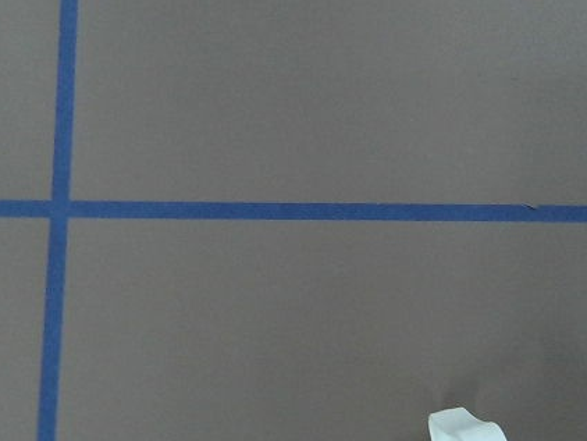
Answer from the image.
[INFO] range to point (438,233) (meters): 0.37
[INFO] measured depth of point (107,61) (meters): 0.38
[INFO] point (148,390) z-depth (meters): 0.35
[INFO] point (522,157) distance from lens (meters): 0.37
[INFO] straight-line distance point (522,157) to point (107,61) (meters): 0.24
